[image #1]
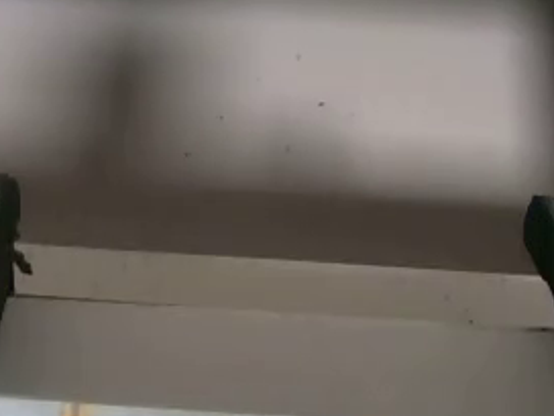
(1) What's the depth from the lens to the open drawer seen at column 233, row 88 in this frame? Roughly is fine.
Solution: I'd estimate 13 in.
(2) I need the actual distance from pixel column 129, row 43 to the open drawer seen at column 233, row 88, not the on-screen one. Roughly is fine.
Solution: I'd say 2 in.
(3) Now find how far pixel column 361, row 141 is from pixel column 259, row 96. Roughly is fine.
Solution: I'd say 2 in.
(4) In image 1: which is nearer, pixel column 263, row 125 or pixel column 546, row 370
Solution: That would be pixel column 546, row 370.
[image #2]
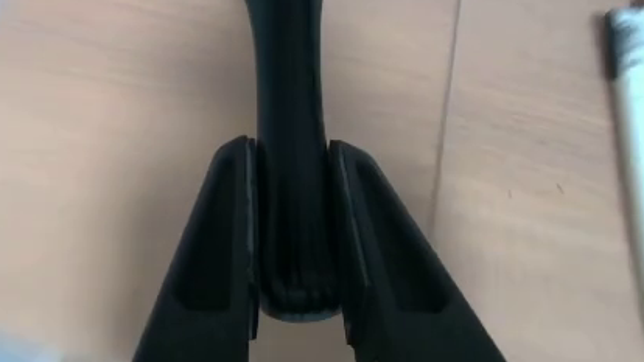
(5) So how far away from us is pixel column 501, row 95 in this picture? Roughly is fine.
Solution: About 9 in.
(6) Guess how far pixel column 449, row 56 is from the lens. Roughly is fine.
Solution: I'd say 9 in.
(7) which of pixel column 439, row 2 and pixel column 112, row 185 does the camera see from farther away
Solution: Pixel column 439, row 2 is more distant.
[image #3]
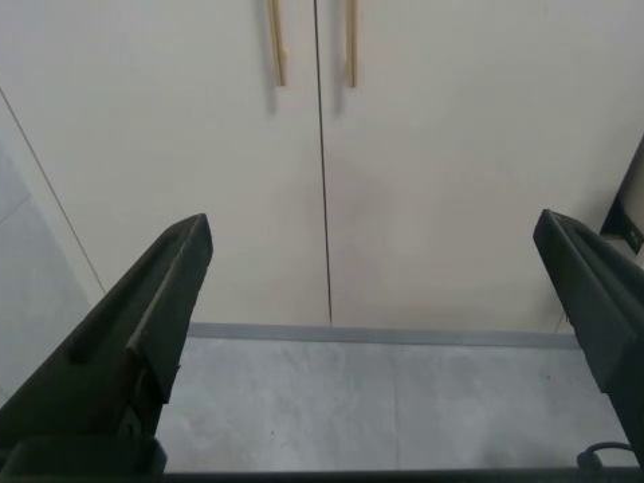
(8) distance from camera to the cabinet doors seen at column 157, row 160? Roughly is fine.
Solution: About 24 in from the camera.
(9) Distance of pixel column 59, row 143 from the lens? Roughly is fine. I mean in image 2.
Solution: Pixel column 59, row 143 sits about 8 in away.
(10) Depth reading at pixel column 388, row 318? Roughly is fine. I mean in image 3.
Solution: Close to 32 in.
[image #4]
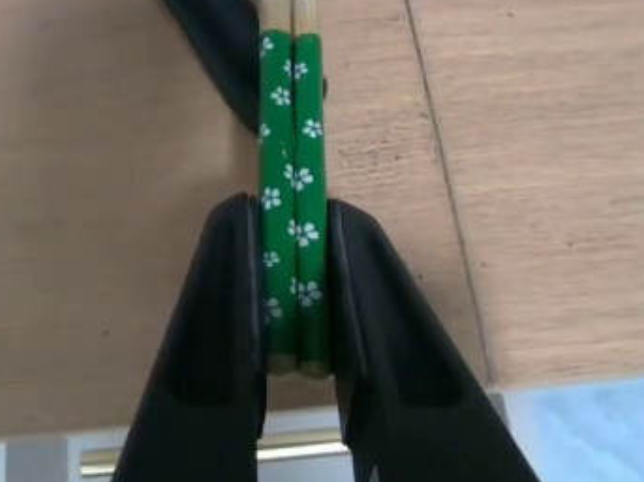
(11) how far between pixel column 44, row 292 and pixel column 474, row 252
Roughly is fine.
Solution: Straight line: 4 in.
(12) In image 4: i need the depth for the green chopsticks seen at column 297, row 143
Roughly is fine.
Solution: Estimated at 5 in.
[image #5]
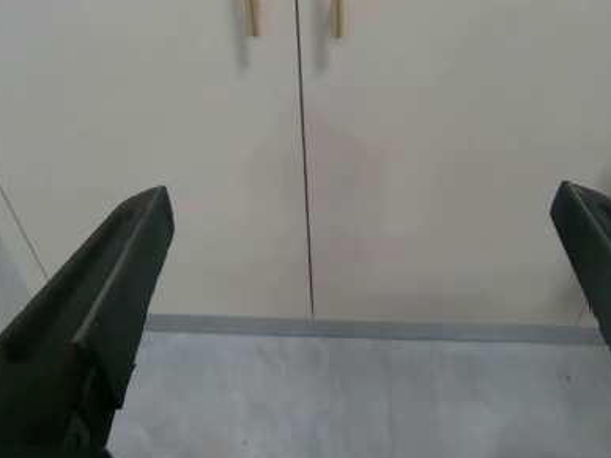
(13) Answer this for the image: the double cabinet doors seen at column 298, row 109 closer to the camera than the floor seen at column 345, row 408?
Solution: Yep.
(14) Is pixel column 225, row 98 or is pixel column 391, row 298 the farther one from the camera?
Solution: Looks like pixel column 391, row 298.
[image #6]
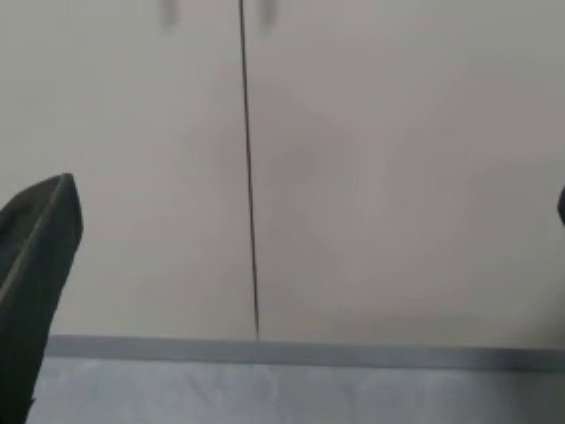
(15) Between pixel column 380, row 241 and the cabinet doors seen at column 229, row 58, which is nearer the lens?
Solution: Pretty sure it's the cabinet doors seen at column 229, row 58.
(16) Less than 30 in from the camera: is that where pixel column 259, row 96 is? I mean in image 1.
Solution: Yep.
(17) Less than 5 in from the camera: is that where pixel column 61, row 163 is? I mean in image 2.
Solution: Nope.
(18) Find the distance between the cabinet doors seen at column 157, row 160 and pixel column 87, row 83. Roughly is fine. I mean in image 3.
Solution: It comes to 5 in.
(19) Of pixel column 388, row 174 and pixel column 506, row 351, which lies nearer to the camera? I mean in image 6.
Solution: Pixel column 388, row 174 is in front.
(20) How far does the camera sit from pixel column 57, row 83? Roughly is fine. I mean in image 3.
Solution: Its depth is about 22 in.
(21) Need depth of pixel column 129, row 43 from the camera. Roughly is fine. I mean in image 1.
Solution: Pixel column 129, row 43 sits about 13 in away.
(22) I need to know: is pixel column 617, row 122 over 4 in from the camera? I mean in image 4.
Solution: Yep.
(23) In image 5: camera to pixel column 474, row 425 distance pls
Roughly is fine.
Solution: The camera is 31 in from pixel column 474, row 425.
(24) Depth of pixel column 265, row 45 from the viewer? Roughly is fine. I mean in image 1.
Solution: I'd estimate 13 in.
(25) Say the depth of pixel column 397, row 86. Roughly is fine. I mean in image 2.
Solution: The depth is 9 in.
